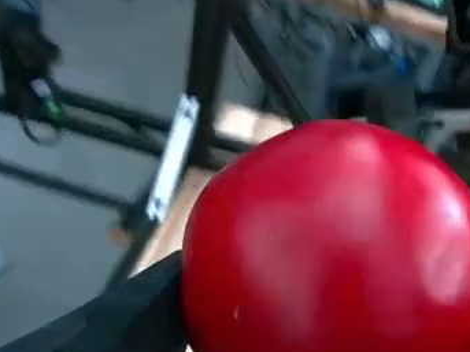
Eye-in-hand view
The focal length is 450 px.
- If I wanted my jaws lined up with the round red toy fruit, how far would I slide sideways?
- Left by 0.4 cm.
